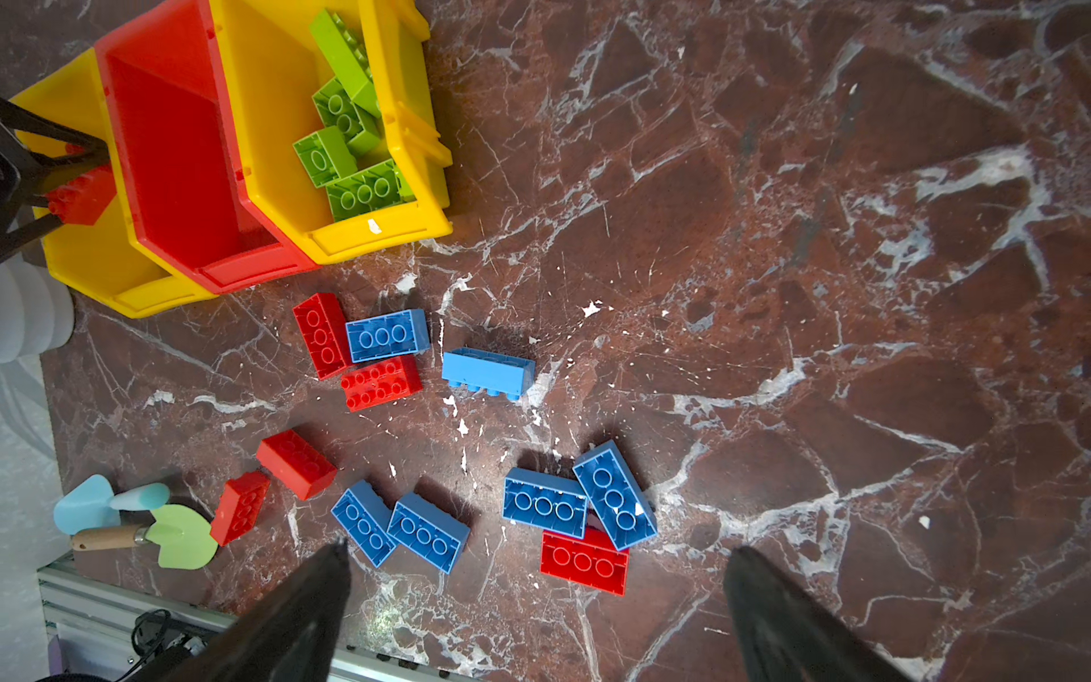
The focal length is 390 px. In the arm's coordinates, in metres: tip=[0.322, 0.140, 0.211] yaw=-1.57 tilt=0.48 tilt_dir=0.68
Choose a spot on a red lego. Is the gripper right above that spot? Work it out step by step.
Red lego: at (585, 562)
Going straight down, the gripper lands at: (611, 389)
Error right in the image ≈ -0.015 m
Error up in the image ≈ -0.119 m
Image right, in the arm's axes = (cos(yaw), sin(yaw)) = (cos(-1.57), sin(-1.57)) = (0.001, -1.000)
Image up, in the arm's axes = (-sin(yaw), cos(yaw)) = (1.000, 0.001)
Move = error right × image right + error up × image up = -0.015 × (0.001, -1.000) + (-0.119) × (1.000, 0.001) = (-0.119, 0.015) m
New position = tip + move = (0.322, 0.140) + (-0.119, 0.015) = (0.203, 0.155) m
Distance to move = √((-0.119)² + 0.015²) = 0.120 m
Lined up (within 0.02 m)? 0.120 ≥ 0.02, so no
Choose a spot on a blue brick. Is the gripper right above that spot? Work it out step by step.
Blue brick: at (426, 529)
Going straight down, the gripper lands at: (611, 389)
Error right in the image ≈ -0.147 m
Error up in the image ≈ -0.115 m
Image right, in the arm's axes = (cos(yaw), sin(yaw)) = (cos(-1.57), sin(-1.57)) = (0.001, -1.000)
Image up, in the arm's axes = (-sin(yaw), cos(yaw)) = (1.000, 0.001)
Move = error right × image right + error up × image up = -0.147 × (0.001, -1.000) + (-0.115) × (1.000, 0.001) = (-0.115, 0.147) m
New position = tip + move = (0.322, 0.140) + (-0.115, 0.147) = (0.207, 0.287) m
Distance to move = √((-0.115)² + 0.147²) = 0.187 m
Lined up (within 0.02 m)? 0.187 ≥ 0.02, so no
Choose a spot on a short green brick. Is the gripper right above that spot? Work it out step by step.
Short green brick: at (324, 152)
Going straight down, the gripper lands at: (611, 389)
Error right in the image ≈ -0.208 m
Error up in the image ≈ 0.164 m
Image right, in the arm's axes = (cos(yaw), sin(yaw)) = (cos(-1.57), sin(-1.57)) = (0.001, -1.000)
Image up, in the arm's axes = (-sin(yaw), cos(yaw)) = (1.000, 0.001)
Move = error right × image right + error up × image up = -0.208 × (0.001, -1.000) + 0.164 × (1.000, 0.001) = (0.164, 0.208) m
New position = tip + move = (0.322, 0.140) + (0.164, 0.208) = (0.486, 0.348) m
Distance to move = √(0.164² + 0.208²) = 0.265 m
Lined up (within 0.02 m)? 0.265 ≥ 0.02, so no
